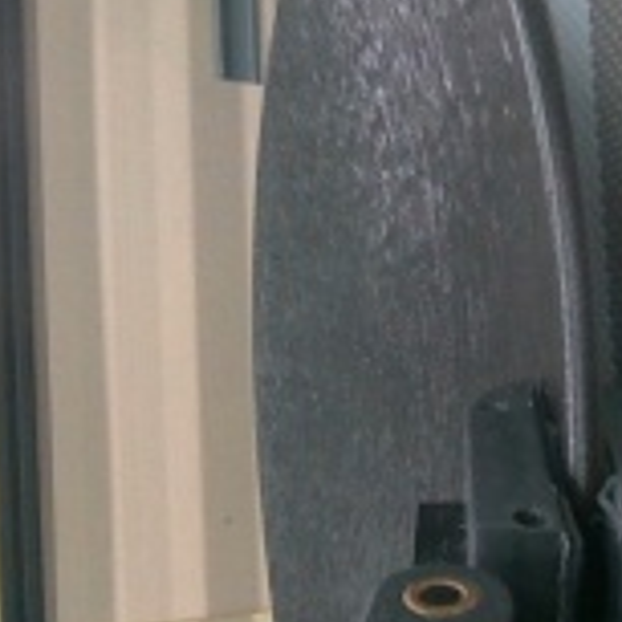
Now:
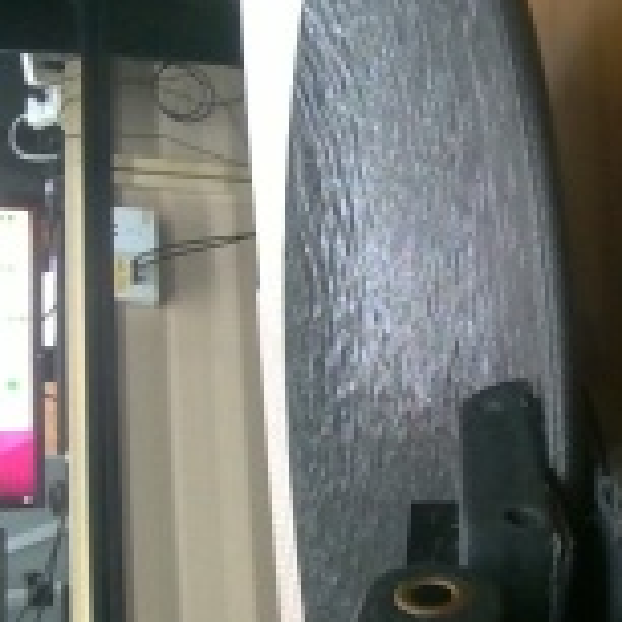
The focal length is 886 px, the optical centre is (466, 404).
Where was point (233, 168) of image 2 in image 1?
out of view
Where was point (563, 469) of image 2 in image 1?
on the gripper
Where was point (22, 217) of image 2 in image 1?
out of view
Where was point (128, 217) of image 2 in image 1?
out of view
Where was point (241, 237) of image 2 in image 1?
out of view
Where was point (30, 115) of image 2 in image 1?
out of view
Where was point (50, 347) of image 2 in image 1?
out of view
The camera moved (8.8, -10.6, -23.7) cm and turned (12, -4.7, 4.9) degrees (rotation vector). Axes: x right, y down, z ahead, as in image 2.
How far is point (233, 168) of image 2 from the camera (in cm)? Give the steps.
Same point in image 1: out of view, so can't triangulate
Depth by eye ≈ 166.7 cm
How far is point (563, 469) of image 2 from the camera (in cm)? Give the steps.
Same point in image 1: it moves with the camera, so can't triangulate
Depth by eye ≈ 8.9 cm
